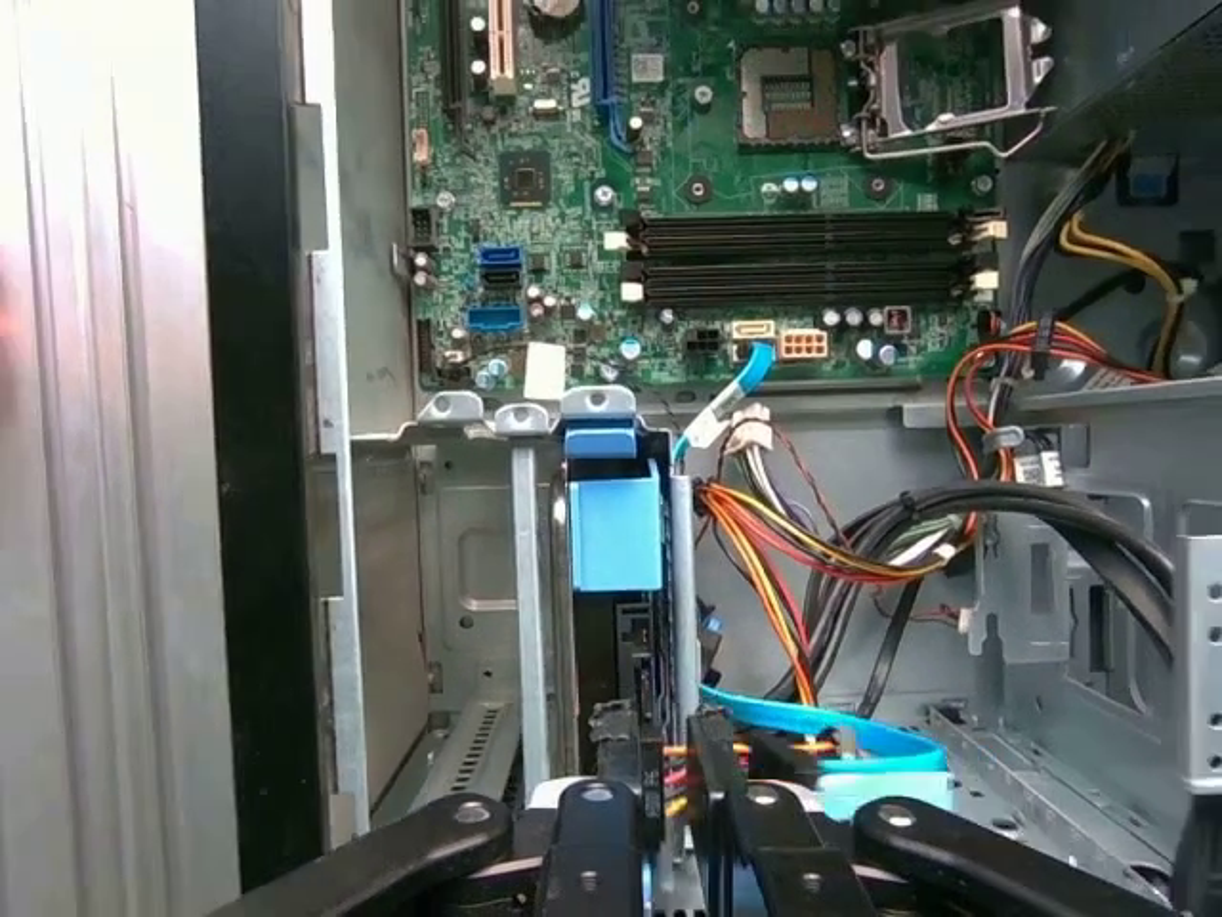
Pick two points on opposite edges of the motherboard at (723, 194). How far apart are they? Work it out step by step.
Physical size ≈ 24.3 cm
Endpoints: (411, 194), (993, 194)
Size in pixels = 993 − 411 = 582 px
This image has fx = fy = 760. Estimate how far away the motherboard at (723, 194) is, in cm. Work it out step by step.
Depth = focal length × physical size / size in pixels = 760 × 24.3 / 582 = 31.7 cm
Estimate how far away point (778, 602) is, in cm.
26.3
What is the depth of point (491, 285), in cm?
30.7
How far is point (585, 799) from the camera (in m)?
0.113
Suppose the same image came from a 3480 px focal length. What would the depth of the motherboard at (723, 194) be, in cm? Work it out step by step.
Depth = focal length × physical size / size in pixels = 3480 × 24.3 / 582 = 145.3 cm
